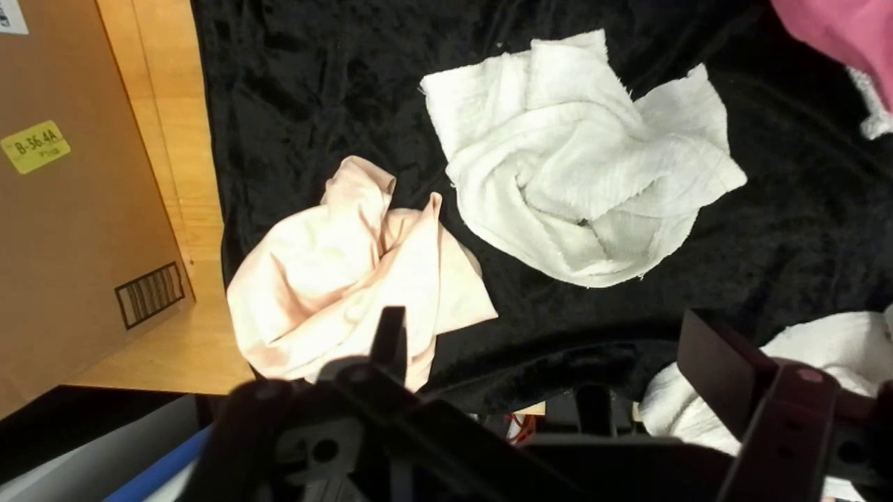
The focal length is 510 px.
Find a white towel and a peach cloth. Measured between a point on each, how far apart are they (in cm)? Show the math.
White towel: pixel (578, 175), depth ≈ 35.5 cm
Peach cloth: pixel (335, 279), depth ≈ 39.9 cm
Offset across the image ≈ 19.3 cm
Depth offset = 39.9 - 35.5 = 4.4 cm
Total distance = √(offset across the image² + depth offset²) = √(19.3² + 4.4²) = 19.8 cm
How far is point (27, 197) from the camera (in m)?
0.353
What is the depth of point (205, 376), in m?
0.533
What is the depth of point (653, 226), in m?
0.356
